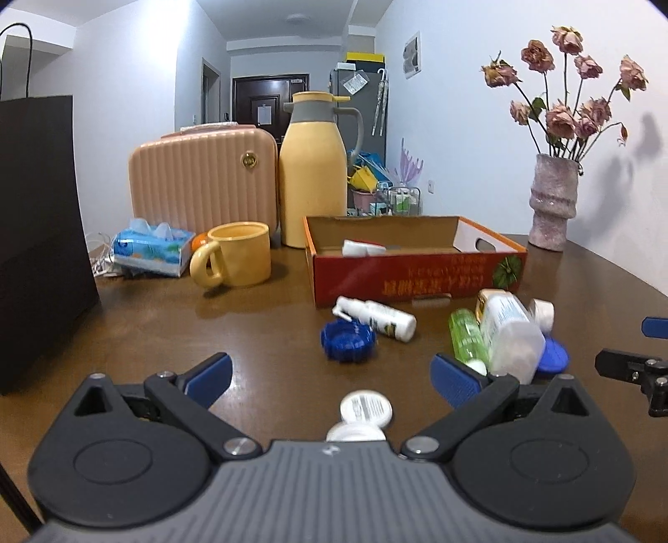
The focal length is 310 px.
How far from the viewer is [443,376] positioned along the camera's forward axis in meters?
0.125

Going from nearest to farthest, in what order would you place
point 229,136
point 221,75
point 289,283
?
point 289,283, point 229,136, point 221,75

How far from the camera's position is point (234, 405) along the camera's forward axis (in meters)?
0.243

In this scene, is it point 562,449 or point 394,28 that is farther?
point 394,28

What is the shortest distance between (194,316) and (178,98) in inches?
109.80

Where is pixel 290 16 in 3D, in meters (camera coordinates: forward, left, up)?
(2.837, 0.517, 3.258)

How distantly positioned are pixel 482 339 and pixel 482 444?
258 mm

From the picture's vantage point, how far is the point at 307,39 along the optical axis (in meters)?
3.571

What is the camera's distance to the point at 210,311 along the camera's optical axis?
1.266 feet

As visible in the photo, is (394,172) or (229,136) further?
(394,172)

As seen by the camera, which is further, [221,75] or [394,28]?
[221,75]

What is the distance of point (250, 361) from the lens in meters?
0.298

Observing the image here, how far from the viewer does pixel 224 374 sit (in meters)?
0.128

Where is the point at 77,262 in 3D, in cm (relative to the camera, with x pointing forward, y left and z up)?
(34.8, 37.8, 2.3)

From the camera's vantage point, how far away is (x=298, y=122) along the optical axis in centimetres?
54.6

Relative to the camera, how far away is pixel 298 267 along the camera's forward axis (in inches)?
20.77

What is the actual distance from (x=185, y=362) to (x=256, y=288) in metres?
0.182

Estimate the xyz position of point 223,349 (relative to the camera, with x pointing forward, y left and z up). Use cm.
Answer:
(31.5, 11.7, -7.6)

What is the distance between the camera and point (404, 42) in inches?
80.66

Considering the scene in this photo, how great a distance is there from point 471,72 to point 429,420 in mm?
1682

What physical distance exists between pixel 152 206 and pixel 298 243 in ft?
1.021

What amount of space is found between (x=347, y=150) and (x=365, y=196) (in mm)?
595

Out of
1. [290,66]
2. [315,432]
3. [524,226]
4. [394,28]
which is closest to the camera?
[315,432]
